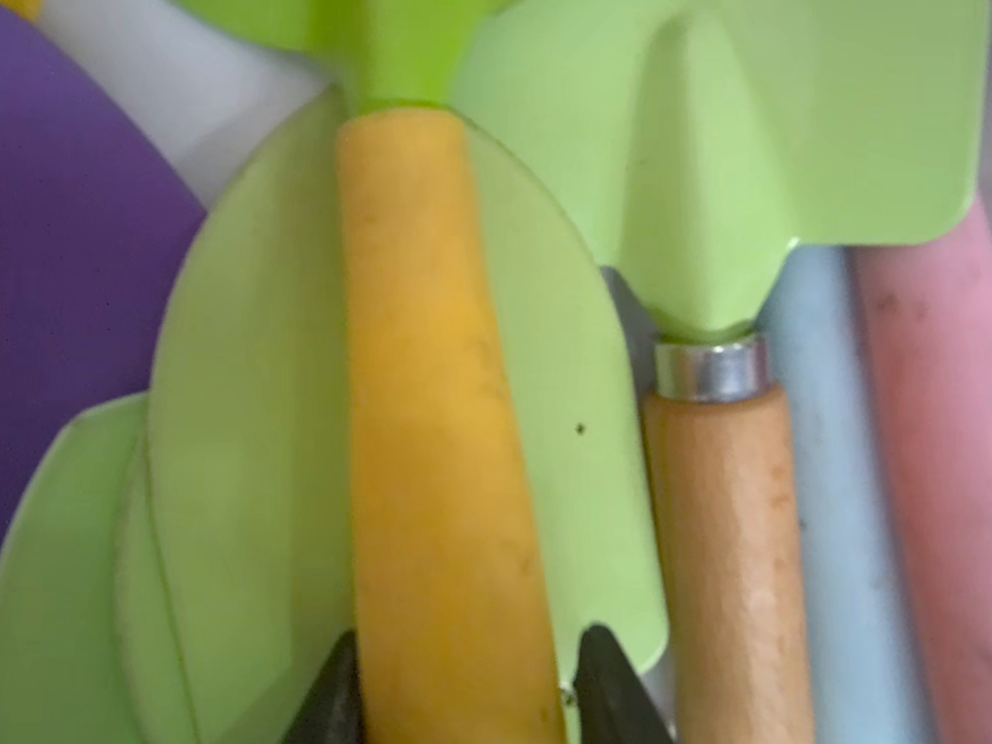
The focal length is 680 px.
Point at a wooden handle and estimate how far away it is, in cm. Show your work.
Position in the image: (722, 447)
Opposite edges: (673, 637), (806, 624)
Apparent span = √((806 - 673)² + (637 - 624)²) = 134 px
Actual span ≈ 2.1 cm
Depth = focal length · actual span / apparent span = 680 · 2.1 / 134 = 10.7 cm
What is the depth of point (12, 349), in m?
0.081
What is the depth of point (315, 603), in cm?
8.3
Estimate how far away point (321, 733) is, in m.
0.074
